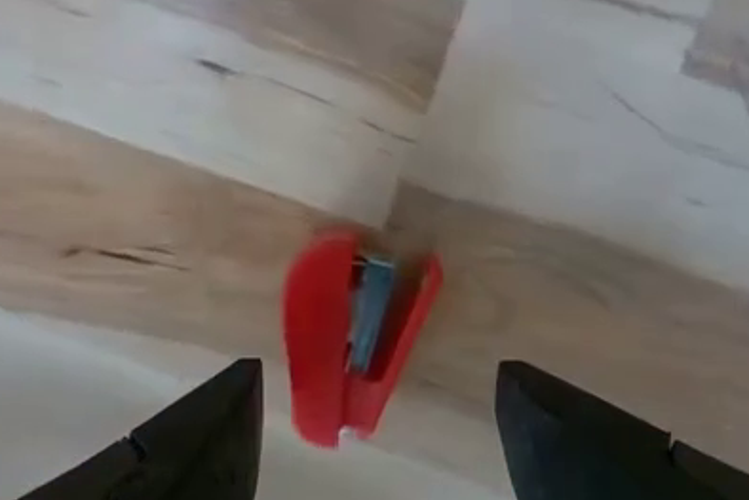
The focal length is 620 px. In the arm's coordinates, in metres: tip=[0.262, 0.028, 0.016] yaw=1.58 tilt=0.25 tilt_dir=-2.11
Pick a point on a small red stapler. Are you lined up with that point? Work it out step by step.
Small red stapler: pixel (356, 333)
Where the gripper would land: (398, 391)
Error right in the image ≈ -0.007 m
Error up in the image ≈ 0.010 m
Image right, in the arm's axes = (cos(yaw), sin(yaw)) = (cos(1.58), sin(1.58)) = (-0.009, 1.000)
Image up, in the arm's axes = (-sin(yaw), cos(yaw)) = (-1.000, -0.009)
Move = error right × image right + error up × image up = -0.007 × (-0.009, 1.000) + 0.010 × (-1.000, -0.009) = (-0.010, -0.007) m
Target = tip + move = (0.262, 0.028) + (-0.010, -0.007) = (0.252, 0.021) m
Length of the move = √((-0.010)² + (-0.007)²) = 0.012 m
Lined up (within 0.02 m)? 0.012 < 0.02, so yes
